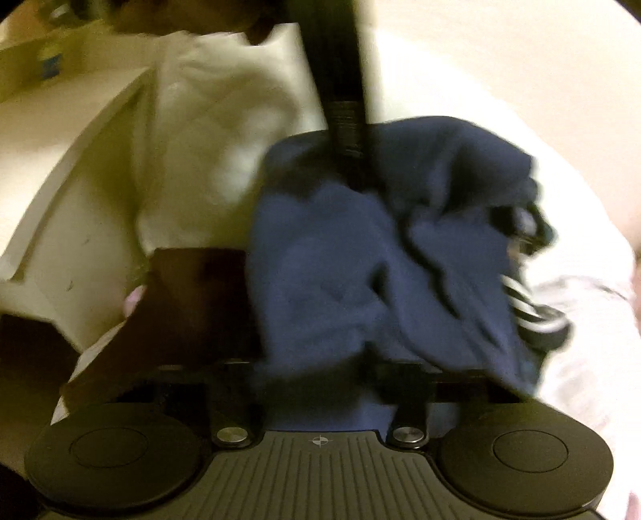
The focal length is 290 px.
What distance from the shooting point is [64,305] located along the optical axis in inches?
10.38

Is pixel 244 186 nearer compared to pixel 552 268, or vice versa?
pixel 244 186

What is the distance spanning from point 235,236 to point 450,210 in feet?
0.706

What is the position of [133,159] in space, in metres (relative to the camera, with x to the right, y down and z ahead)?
(-0.299, -0.202, 0.409)

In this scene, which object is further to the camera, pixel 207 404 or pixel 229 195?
pixel 229 195

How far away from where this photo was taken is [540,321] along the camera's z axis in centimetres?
21.9

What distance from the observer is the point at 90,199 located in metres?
0.294

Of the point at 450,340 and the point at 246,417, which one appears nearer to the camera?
the point at 246,417

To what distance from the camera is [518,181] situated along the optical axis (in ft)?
0.554

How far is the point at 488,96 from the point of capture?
0.907 feet

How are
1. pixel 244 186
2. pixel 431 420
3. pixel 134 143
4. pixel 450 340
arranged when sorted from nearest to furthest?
pixel 431 420 → pixel 450 340 → pixel 244 186 → pixel 134 143

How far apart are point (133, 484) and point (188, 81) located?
0.306 meters

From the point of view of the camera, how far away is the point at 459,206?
0.637 feet

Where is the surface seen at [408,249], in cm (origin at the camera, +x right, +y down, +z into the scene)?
(6.0, -2.0, 18.8)

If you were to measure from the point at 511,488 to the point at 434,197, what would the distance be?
0.606ft

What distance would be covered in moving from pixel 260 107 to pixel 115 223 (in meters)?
0.324

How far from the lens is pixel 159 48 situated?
0.937 ft

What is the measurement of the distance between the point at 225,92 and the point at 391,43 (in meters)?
0.164

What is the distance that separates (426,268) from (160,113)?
0.304 metres

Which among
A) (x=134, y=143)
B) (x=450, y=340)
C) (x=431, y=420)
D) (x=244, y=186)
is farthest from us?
(x=134, y=143)

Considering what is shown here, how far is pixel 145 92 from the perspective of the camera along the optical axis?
13.19 inches

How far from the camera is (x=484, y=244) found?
20.7 cm

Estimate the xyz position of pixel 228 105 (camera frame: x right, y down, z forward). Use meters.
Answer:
(-0.077, -0.157, 0.231)
